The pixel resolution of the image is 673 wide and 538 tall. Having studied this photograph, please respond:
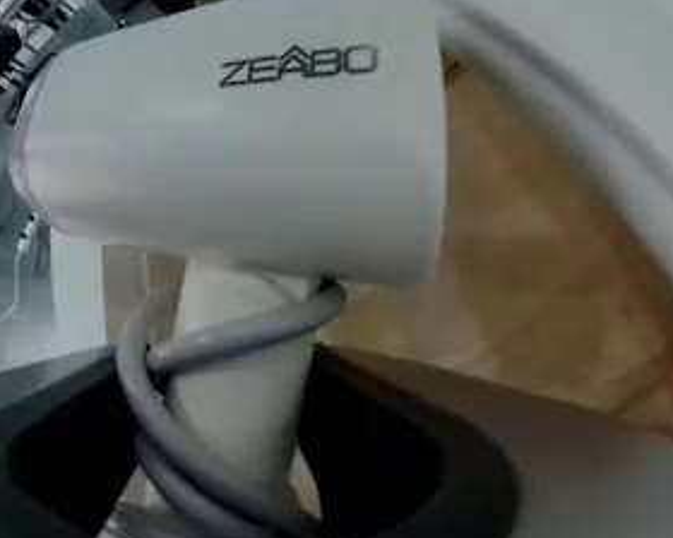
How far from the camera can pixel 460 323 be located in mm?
185

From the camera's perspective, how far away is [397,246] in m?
0.074

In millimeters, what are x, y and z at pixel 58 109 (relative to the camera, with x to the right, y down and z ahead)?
(-72, -39, 69)

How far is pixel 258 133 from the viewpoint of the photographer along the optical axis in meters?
0.066

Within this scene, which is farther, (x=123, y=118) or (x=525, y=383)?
(x=525, y=383)

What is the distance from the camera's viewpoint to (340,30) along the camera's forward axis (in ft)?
0.205

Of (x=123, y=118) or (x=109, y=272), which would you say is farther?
(x=109, y=272)

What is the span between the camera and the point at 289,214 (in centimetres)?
7.2

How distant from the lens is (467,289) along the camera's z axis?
18.6 cm

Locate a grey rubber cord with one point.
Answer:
[188,517]

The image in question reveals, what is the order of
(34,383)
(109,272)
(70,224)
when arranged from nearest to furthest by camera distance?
(34,383)
(70,224)
(109,272)

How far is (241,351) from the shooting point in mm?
82

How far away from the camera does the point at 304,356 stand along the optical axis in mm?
93

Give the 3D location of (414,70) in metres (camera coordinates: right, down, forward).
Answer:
(0.016, -0.035, 0.062)

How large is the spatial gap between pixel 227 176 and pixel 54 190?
53 mm

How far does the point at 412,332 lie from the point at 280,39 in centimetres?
15.6

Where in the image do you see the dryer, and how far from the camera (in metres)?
(248,142), 0.066 metres

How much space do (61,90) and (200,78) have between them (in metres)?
0.045

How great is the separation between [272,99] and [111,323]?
0.153 meters
